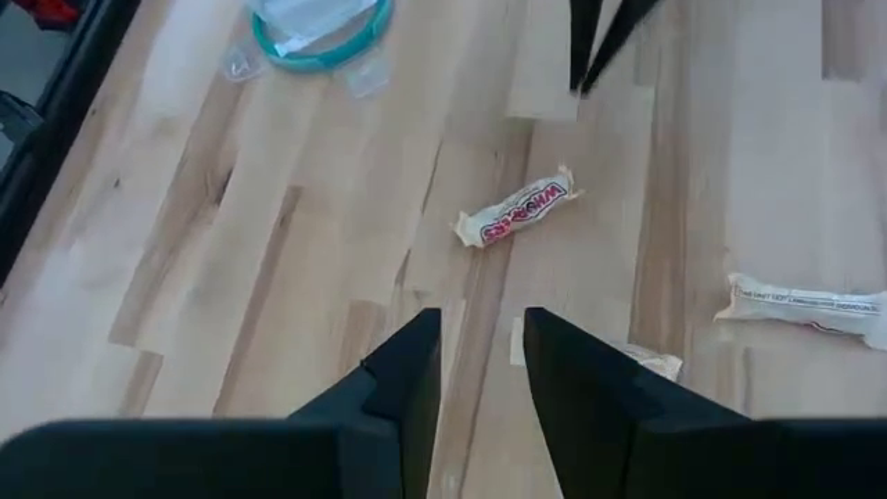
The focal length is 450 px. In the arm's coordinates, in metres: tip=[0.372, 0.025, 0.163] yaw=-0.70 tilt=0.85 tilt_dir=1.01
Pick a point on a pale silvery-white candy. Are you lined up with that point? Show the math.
Pale silvery-white candy: pixel (841, 313)
Where the gripper would land if lowered straight down: (513, 420)
Gap right in the image ≈ 0.172 m
Gap up in the image ≈ 0.046 m
Image right, in the arm's axes = (cos(yaw), sin(yaw)) = (cos(-0.70), sin(-0.70)) = (0.765, -0.644)
Image up, in the arm's axes = (-sin(yaw), cos(yaw)) = (0.644, 0.765)
Move = gap right · image right + gap up · image up = 0.172 · (0.765, -0.644) + 0.046 · (0.644, 0.765) = (0.161, -0.076) m
Goal = tip + move = (0.372, 0.025) + (0.161, -0.076) = (0.533, -0.051) m
Distance to move = √(0.161² + (-0.076)²) = 0.178 m
Lined up (within 0.02 m)? 0.178 ≥ 0.02, so no
